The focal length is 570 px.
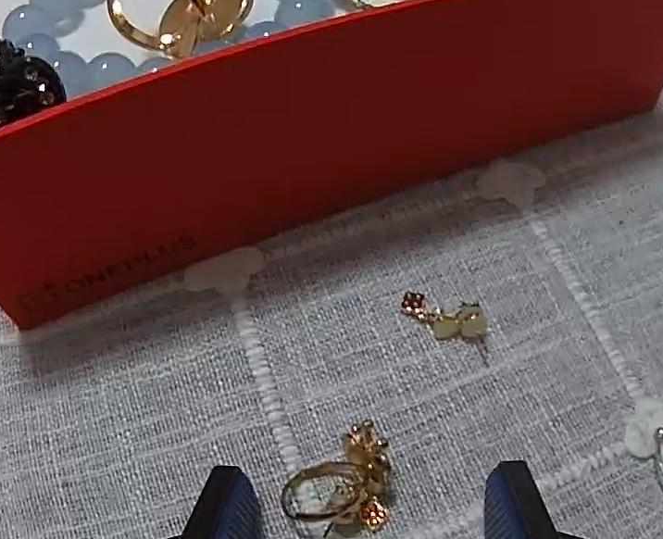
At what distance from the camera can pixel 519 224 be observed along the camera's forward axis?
15.7 centimetres

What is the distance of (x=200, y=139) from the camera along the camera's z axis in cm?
12.1

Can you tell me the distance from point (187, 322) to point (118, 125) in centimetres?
5.0

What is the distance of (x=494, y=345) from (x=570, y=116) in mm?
66

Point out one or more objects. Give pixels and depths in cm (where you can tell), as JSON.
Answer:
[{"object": "red box", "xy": [339, 136], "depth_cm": 13.6}, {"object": "small earring", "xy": [450, 319], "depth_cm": 14.3}, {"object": "gold flower ring", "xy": [344, 488]}]

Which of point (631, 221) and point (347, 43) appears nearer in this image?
point (347, 43)

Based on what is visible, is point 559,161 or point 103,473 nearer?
point 103,473

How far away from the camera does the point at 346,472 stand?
0.126m

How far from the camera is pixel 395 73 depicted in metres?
0.127

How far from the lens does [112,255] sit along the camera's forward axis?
0.138 m

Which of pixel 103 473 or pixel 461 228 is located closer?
pixel 103 473

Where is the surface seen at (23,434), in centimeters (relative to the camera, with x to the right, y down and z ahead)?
(-6.5, 3.4, 12.9)

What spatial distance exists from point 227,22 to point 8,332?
0.276ft

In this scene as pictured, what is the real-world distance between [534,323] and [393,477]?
46mm

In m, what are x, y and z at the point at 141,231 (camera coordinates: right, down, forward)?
(-0.039, -0.008, 0.136)

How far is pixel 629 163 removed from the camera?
0.165 metres

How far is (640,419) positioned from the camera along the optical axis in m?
0.129

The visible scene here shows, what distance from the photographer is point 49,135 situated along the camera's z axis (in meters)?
0.105
